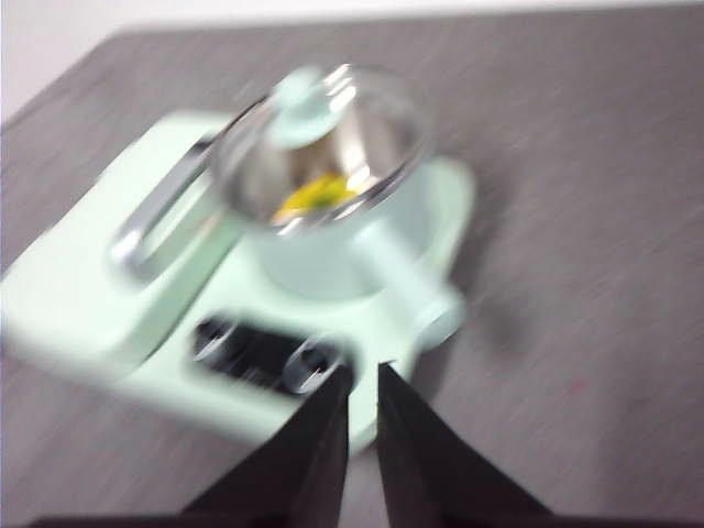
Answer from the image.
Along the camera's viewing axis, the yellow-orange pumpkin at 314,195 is 14.5 inches out.
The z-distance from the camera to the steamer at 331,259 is 12.8 inches.
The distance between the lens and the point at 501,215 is 18.0 inches.
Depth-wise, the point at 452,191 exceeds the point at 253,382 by 2.9 inches.
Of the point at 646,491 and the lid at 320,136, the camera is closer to the point at 646,491.
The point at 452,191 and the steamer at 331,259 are 5.5 inches apart.
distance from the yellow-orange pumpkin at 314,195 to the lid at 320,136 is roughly 1.7 inches
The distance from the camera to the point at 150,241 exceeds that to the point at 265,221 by 2.5 inches.
